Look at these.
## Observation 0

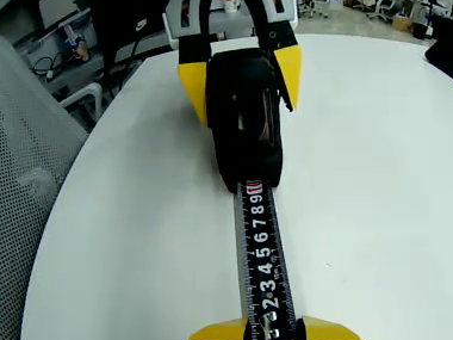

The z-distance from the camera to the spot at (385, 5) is 328.0 centimeters.
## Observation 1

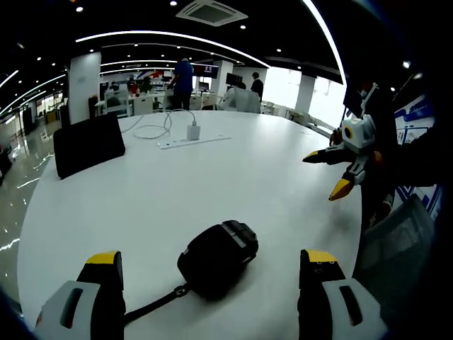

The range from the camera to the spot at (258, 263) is 18.6 centimeters.
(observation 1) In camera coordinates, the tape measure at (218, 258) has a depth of 11.4 centimeters.
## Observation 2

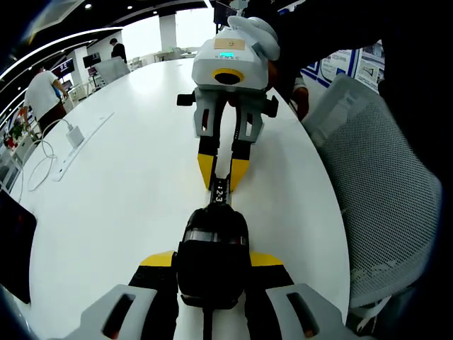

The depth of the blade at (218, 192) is 19.2 centimeters.
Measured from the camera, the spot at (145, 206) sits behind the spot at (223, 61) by 9.9 centimeters.
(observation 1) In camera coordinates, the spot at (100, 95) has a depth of 347.6 centimeters.
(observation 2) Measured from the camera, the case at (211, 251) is 7.5 centimeters away.
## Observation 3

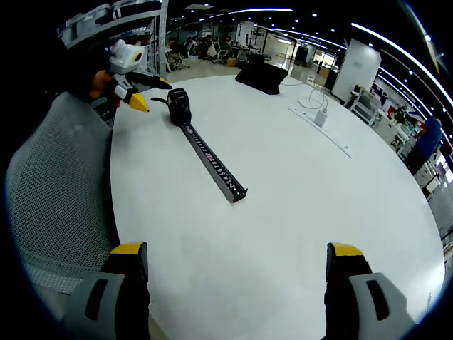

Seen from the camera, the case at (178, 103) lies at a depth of 32.2 centimeters.
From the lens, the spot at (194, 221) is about 20.8 centimeters away.
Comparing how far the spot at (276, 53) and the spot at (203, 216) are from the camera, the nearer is the spot at (203, 216).
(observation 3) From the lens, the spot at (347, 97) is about 362.1 centimeters away.
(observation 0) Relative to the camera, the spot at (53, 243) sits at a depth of 18.0 centimeters.
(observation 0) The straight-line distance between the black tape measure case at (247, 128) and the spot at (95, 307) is 15.1 centimeters.
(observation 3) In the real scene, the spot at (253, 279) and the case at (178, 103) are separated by 37.3 centimeters, point to point.
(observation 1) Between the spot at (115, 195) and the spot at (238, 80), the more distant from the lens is the spot at (238, 80).
